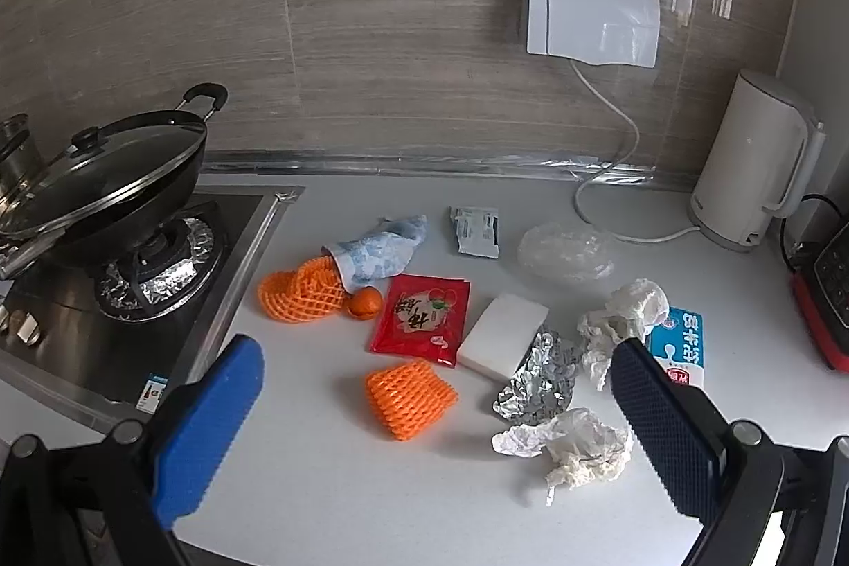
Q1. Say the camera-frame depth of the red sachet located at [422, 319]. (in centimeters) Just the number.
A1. 45.1

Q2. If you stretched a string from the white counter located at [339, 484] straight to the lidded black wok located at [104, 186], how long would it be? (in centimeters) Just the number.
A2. 36.7

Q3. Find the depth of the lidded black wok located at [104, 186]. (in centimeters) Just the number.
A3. 33.6

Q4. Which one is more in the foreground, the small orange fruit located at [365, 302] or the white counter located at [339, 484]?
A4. white counter

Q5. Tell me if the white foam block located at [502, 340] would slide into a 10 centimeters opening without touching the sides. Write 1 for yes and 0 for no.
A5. 1

